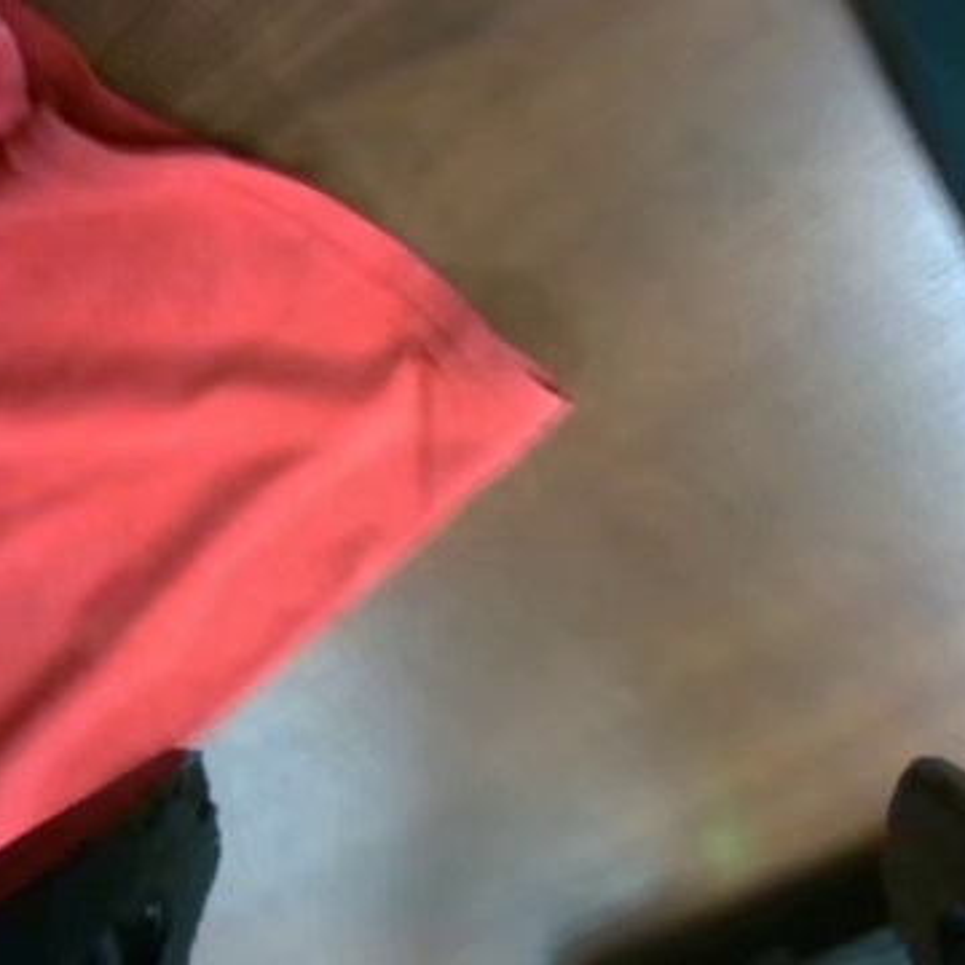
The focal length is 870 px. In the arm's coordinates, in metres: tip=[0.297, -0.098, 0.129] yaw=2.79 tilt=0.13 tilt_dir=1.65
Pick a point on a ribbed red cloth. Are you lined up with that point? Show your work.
Ribbed red cloth: at (108, 400)
Going straight down, the gripper lands at: (522, 329)
Error right in the image ≈ -0.104 m
Error up in the image ≈ -0.017 m
Image right, in the arm's axes = (cos(yaw), sin(yaw)) = (cos(2.79), sin(2.79)) = (-0.939, 0.344)
Image up, in the arm's axes = (-sin(yaw), cos(yaw)) = (-0.344, -0.939)
Move = error right · image right + error up · image up = -0.104 · (-0.939, 0.344) + (-0.017) · (-0.344, -0.939) = (0.104, -0.020) m
New position = tip + move = (0.297, -0.098) + (0.104, -0.020) = (0.401, -0.118) m
Distance to move = √(0.104² + (-0.020)²) = 0.106 m
Lined up (within 0.02 m)? 0.106 ≥ 0.02, so no
